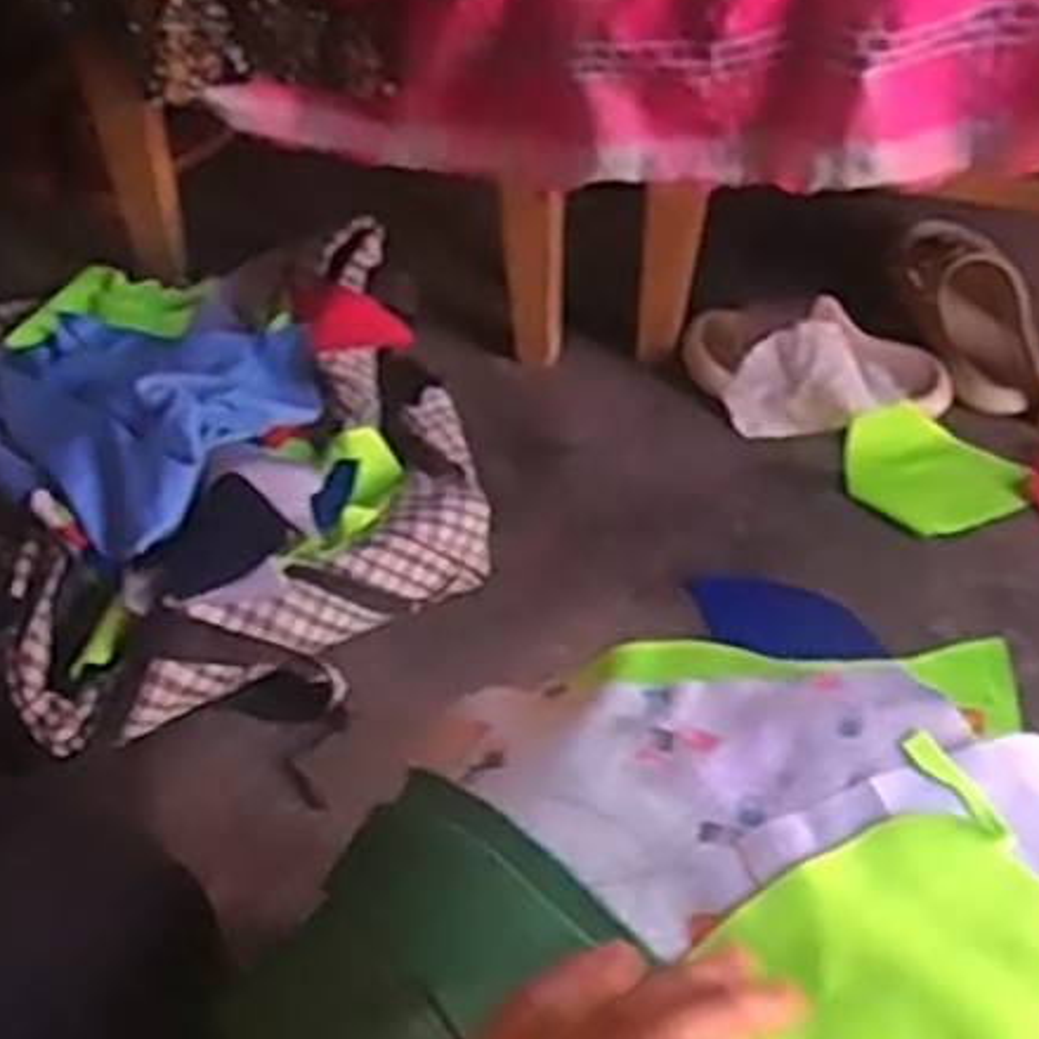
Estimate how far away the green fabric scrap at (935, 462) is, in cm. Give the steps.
Edges: (849, 421), (1014, 514)
Real size ≈ 16.4 cm
Size in the image = √((1014 − 849)² + (514 − 421)²) = 189 px
Focal length ≈ 1390 px
Depth = focal length × real size ÷ size in the image = 1390 × 16.4 ÷ 189 = 120.6 cm
